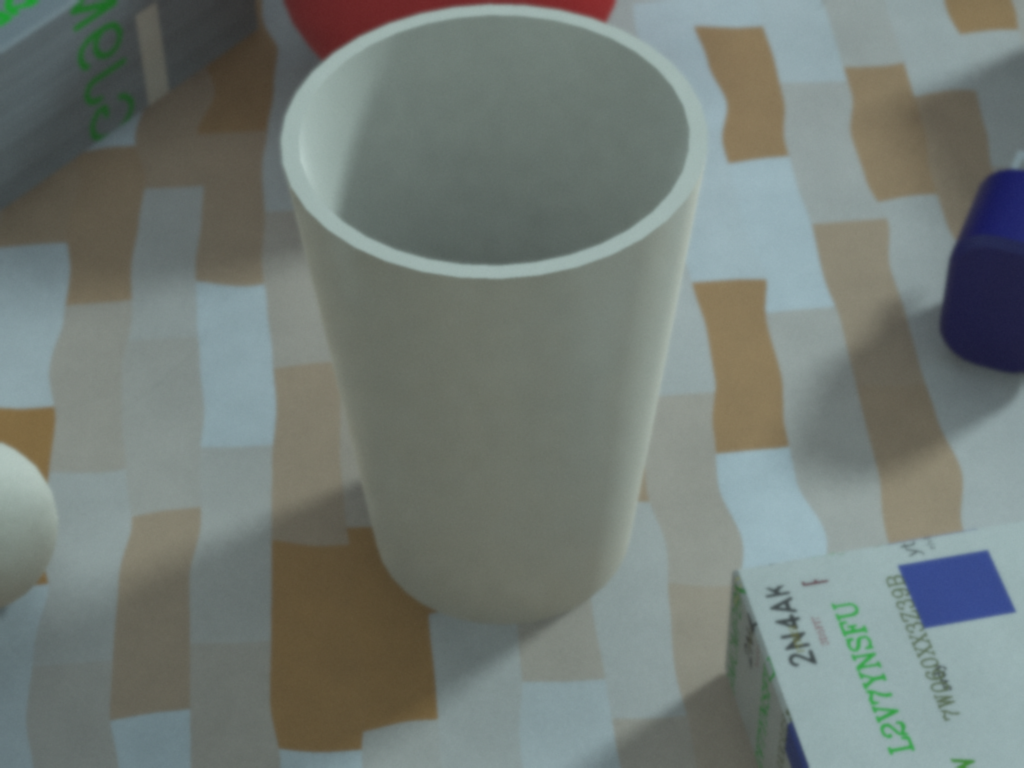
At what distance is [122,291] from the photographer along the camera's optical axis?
0.530m

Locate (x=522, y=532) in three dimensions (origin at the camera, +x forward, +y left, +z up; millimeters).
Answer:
(441, -2, -26)

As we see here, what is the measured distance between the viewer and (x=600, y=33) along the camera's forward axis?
430mm

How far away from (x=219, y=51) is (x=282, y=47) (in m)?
0.015

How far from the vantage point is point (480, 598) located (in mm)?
458

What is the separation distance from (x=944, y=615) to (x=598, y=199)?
0.097 metres

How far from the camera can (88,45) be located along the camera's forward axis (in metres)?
0.546

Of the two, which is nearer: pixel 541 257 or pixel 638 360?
pixel 638 360

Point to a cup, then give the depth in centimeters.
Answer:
[493, 357], 40.2 centimeters

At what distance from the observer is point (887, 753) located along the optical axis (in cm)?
40.7

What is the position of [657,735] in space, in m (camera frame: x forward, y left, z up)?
(0.446, -0.026, -0.063)

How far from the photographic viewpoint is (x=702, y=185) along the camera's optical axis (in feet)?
1.810

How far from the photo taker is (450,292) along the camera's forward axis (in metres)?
0.390

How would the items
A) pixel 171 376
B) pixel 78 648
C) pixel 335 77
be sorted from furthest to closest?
pixel 171 376, pixel 78 648, pixel 335 77

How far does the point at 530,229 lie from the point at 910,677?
0.110 meters

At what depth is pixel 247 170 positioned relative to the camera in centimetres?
55.7

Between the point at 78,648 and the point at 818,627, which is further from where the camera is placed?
the point at 78,648
